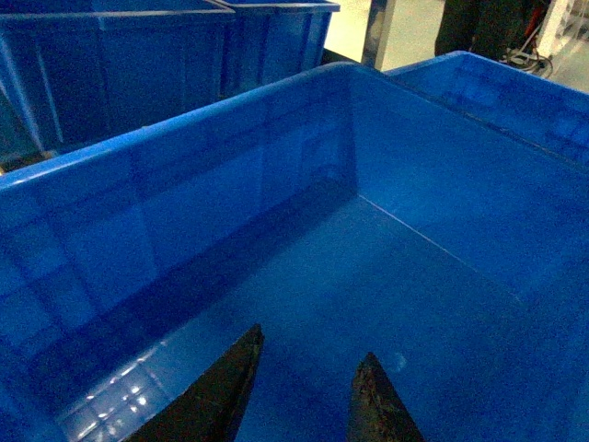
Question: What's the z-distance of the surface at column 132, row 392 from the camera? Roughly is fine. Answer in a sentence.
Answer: I'd say 27 centimeters.

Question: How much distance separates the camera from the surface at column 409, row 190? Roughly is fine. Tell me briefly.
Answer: Close to 46 centimeters.

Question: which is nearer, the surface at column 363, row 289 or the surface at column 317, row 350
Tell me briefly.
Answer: the surface at column 317, row 350

